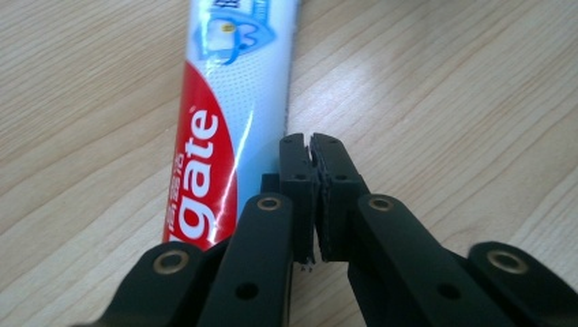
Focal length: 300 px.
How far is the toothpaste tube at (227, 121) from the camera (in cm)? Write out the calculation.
Actual size: about 3.8 cm
Endpoints: (180, 116), (284, 128)
Size in the image = sqrt((284 - 180)^2 + (128 - 116)^2) = 105 px
Depth = focal length * actual size / size in the image = 300 * 3.8 / 105 = 10.9 cm
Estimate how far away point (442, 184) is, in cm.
12.9
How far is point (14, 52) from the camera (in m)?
0.138
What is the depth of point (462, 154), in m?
0.133
